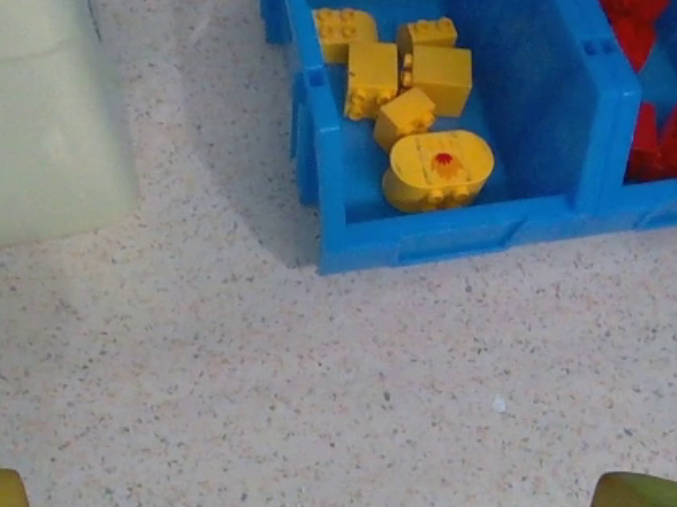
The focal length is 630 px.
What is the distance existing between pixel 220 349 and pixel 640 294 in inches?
10.19

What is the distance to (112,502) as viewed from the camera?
0.31 meters

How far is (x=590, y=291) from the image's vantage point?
39.6 centimetres

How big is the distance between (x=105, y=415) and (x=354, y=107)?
9.66 inches

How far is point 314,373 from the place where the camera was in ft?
1.17

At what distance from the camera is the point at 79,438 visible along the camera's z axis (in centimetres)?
32.6

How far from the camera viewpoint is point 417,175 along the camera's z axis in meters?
0.38

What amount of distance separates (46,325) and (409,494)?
0.737 ft

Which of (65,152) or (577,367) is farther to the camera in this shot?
(577,367)

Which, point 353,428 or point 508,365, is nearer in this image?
point 353,428

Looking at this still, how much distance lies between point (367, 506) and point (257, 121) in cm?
25.5

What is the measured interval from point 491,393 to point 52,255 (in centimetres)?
27.2

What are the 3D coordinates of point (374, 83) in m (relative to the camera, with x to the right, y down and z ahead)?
(0.022, -0.109, 0.408)

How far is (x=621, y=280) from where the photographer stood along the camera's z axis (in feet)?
1.32

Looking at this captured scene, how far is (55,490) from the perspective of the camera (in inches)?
12.34

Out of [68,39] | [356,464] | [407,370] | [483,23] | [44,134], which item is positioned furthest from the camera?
[483,23]

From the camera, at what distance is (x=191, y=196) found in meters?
0.40

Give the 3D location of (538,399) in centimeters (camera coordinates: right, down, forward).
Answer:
(11.3, 8.3, 36.1)

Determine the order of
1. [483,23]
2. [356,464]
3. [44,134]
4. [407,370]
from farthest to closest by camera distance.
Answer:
[483,23], [407,370], [356,464], [44,134]

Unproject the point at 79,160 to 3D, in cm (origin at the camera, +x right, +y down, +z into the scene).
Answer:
(-13.3, -4.8, 31.7)

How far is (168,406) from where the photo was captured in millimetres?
339

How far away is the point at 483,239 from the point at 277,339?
0.431 ft

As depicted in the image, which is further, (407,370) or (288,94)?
(288,94)
